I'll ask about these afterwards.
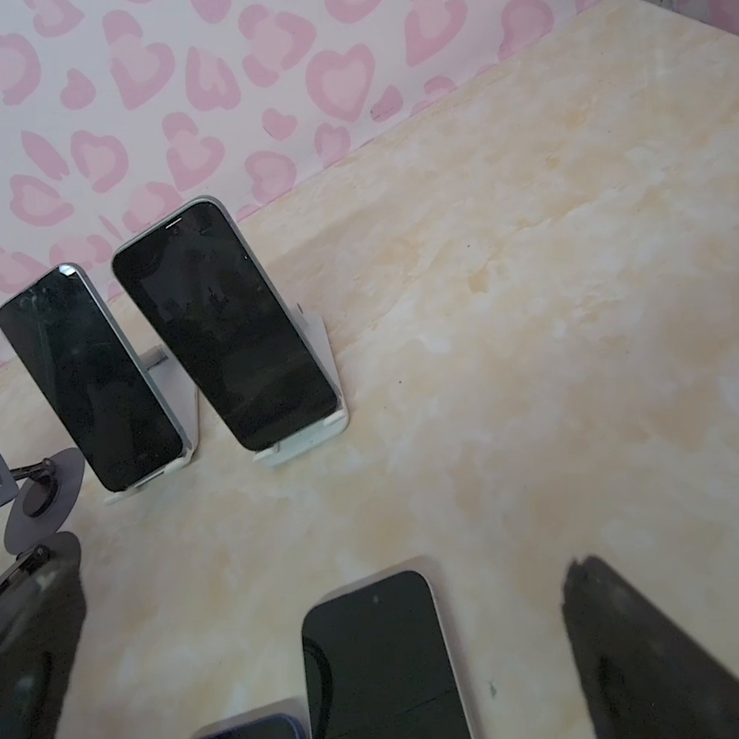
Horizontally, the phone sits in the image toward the left.
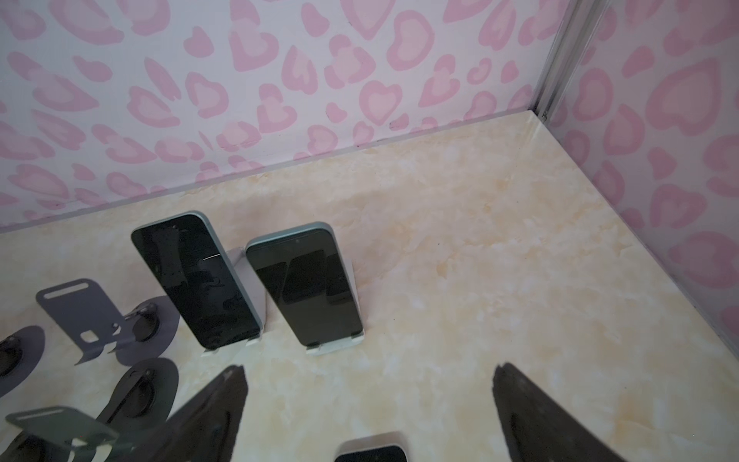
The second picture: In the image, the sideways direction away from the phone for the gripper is right.
